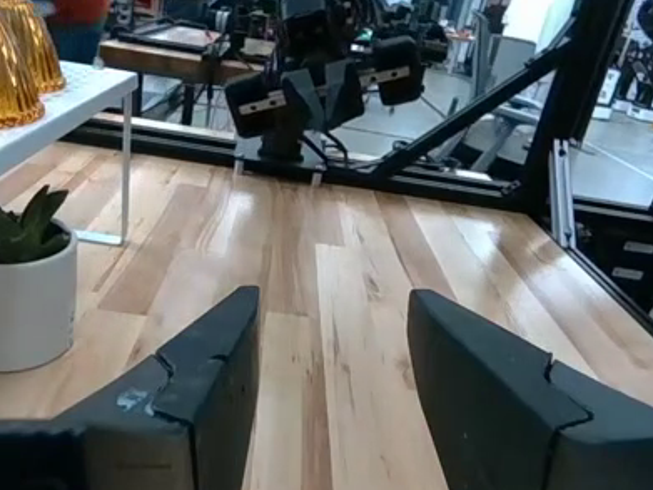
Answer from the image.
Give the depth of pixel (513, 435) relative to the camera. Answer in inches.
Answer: Approx. 2.7 in
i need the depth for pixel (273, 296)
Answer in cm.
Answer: Approx. 47.1 cm
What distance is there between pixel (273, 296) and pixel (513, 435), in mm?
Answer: Approx. 409 mm
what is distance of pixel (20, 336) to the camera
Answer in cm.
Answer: Approx. 31.6 cm
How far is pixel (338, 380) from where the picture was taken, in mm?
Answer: Approx. 382 mm
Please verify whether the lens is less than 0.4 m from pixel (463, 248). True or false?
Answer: False
